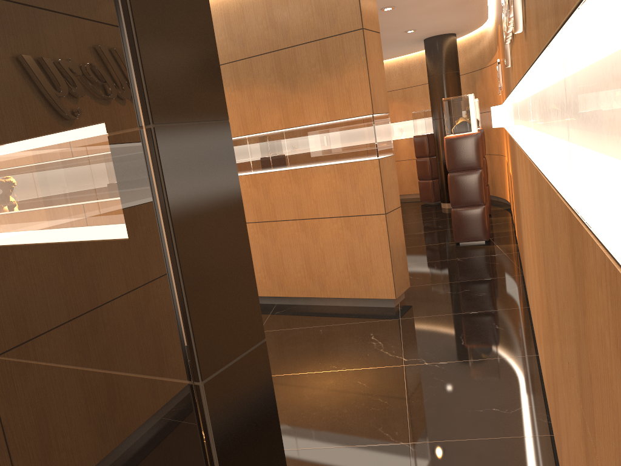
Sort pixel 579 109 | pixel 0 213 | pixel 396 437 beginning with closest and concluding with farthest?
pixel 579 109 → pixel 0 213 → pixel 396 437

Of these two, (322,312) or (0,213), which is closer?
(0,213)

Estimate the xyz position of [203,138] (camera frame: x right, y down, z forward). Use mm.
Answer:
(-380, -335, 1908)

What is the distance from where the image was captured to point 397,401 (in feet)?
11.2

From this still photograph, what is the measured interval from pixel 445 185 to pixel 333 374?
7.47 metres

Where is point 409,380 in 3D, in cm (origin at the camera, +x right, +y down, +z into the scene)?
(68, 101, 368)

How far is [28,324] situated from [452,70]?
33.3 ft

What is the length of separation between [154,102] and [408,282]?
13.5 ft

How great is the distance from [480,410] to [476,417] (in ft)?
0.26

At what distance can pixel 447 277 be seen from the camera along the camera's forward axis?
5.98 meters

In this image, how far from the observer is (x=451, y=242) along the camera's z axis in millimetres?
7692

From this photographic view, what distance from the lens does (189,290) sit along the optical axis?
1813mm

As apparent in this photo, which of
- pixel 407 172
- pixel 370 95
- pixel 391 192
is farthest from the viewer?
pixel 407 172

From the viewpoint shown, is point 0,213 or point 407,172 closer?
point 0,213

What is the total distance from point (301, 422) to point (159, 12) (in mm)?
2510

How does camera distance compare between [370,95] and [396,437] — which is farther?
[370,95]

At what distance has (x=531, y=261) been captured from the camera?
11.2 ft

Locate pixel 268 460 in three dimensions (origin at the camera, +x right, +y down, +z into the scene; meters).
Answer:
(-0.17, 0.92, 2.16)

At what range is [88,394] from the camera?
1.39m

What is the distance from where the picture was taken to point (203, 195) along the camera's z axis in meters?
1.90

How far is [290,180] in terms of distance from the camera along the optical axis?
5.44 meters

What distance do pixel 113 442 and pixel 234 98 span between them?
4.54 meters

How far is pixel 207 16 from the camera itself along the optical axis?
77.0 inches
